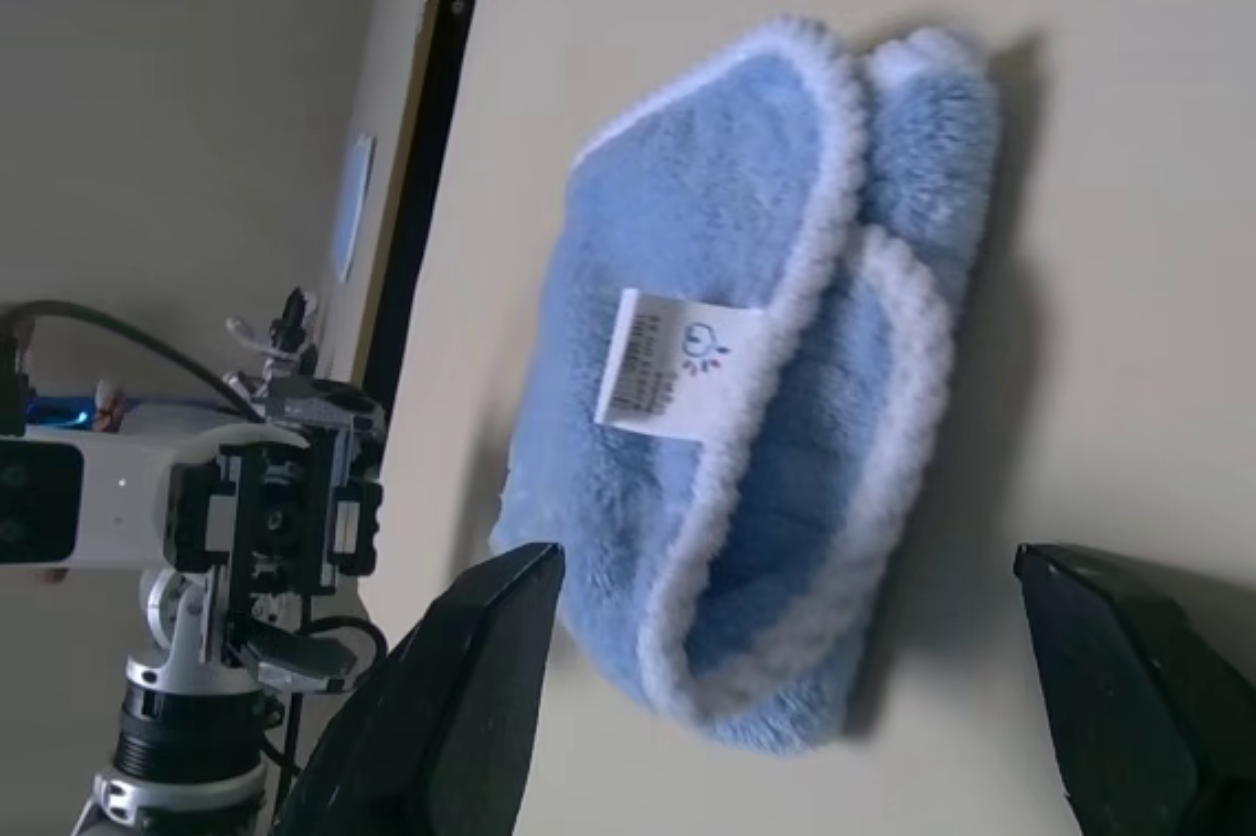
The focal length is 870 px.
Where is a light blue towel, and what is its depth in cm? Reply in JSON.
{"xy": [846, 215], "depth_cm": 15.1}
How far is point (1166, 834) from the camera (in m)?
0.081
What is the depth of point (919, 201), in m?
0.146
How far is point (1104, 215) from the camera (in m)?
0.126
